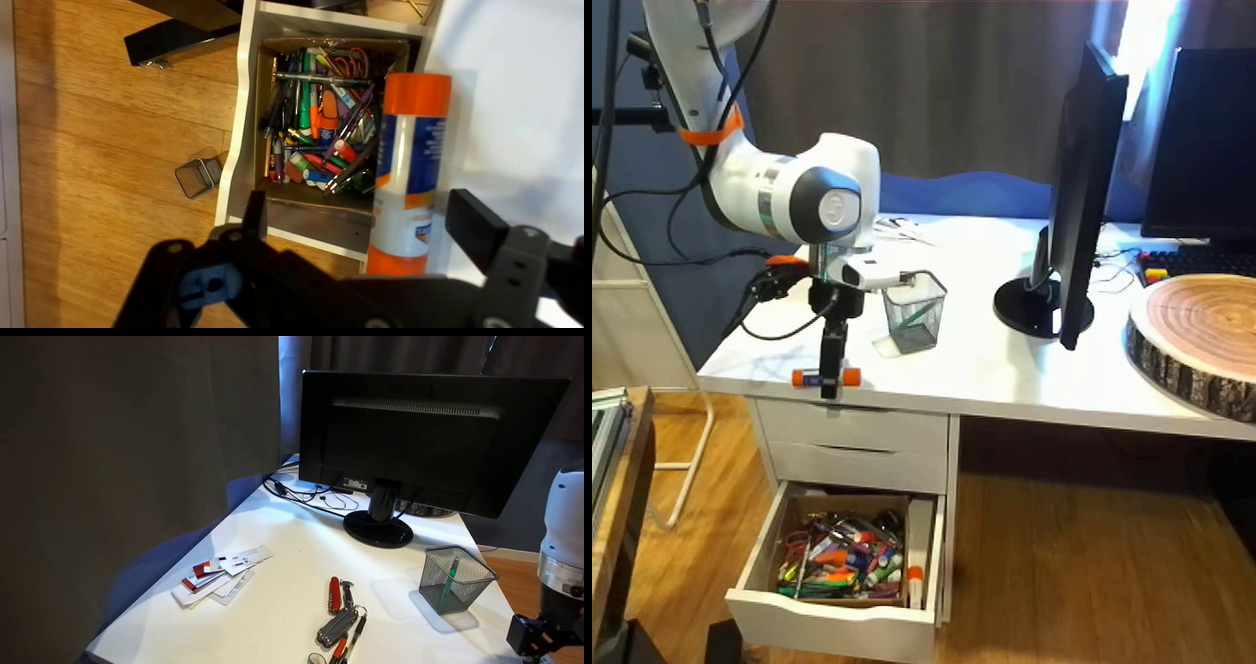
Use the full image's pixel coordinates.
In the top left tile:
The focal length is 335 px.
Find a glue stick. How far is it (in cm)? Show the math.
Pixel: (410, 176)
Endpoints: (376, 171), (437, 178)
Span in the image = √((437 - 376)² + (178 - 171)²) = 61 px
Physical span ≈ 3.2 cm
Distance from the camera = focal length · physical span / span in the image = 335 · 3.2 / 61 = 17.6 cm
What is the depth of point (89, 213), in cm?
120.3
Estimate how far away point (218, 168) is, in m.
1.04
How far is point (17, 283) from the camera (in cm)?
133.0
